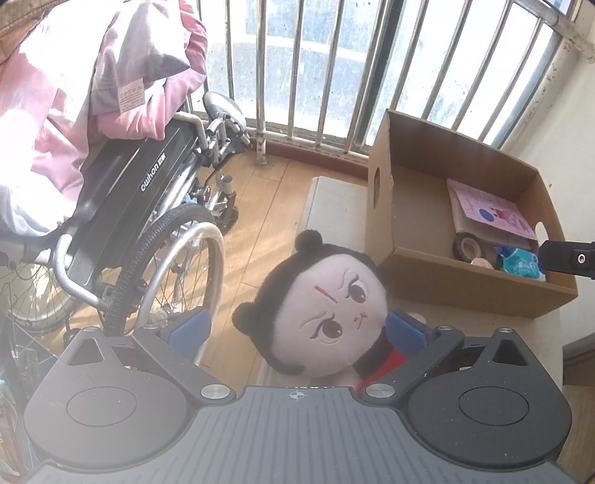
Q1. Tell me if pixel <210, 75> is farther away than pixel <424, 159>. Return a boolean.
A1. True

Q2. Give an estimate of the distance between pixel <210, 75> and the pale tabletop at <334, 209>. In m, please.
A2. 0.977 meters.

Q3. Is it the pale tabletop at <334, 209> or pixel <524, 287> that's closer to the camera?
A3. Pixel <524, 287>.

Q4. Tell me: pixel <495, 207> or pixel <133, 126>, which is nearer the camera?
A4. Pixel <133, 126>.

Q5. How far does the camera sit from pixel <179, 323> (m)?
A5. 0.106 meters.

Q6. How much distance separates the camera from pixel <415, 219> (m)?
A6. 0.439 meters.

